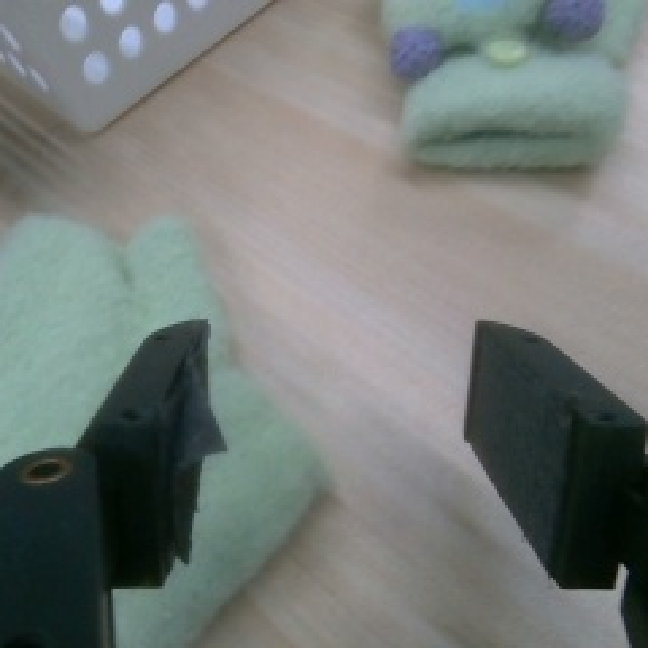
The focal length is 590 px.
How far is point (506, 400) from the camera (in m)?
0.089
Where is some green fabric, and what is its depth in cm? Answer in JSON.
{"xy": [14, 349], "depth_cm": 15.0}
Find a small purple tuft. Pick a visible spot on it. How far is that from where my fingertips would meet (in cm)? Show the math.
Where the fingertips would meet: pixel (331, 358), depth ~ 11.2 cm
Small purple tuft: pixel (414, 44), depth ~ 17.1 cm
Ahead = object depth - fingertip depth = 17.1 - 11.2 = 5.9 cm
Right of the fingertips ~ 2.9 cm
Down from the fingertips ~ -8.8 cm
Distance = sqrt(ahead**2 + right**2 + down**2) = sqrt(5.9**2 + 2.9**2 + (-8.8)**2) = 11.0 cm
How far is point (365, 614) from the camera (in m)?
0.116
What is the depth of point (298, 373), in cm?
14.6
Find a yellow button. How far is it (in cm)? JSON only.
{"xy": [506, 49], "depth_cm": 16.4}
